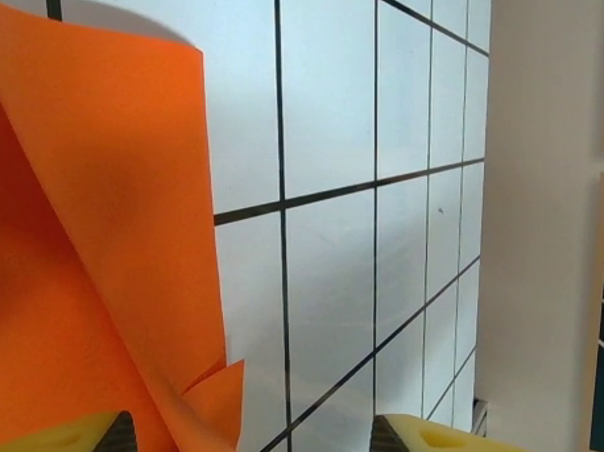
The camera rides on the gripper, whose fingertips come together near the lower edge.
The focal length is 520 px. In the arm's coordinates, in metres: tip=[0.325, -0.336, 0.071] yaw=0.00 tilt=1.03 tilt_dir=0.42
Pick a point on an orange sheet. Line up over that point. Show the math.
Orange sheet: at (53, 282)
Going straight down, the gripper lands at: (45, 373)
Gap right in the image: about 0.003 m
Gap up in the image: about 0.022 m
Image right, in the arm's axes = (cos(yaw), sin(yaw)) = (cos(0.00), sin(0.00)) = (1.000, 0.000)
Image up, in the arm's axes = (-sin(yaw), cos(yaw)) = (0.000, 1.000)
Move = gap right * image right + gap up * image up = 0.003 * (1.000, 0.000) + 0.022 * (0.000, 1.000) = (0.003, 0.022) m
Goal = tip + move = (0.325, -0.336) + (0.003, 0.022) = (0.328, -0.314) m
Distance to move = sqrt(0.003^2 + 0.022^2) = 0.022 m
Lined up before moving (within 0.02 m)? 0.022 >= 0.02, so no
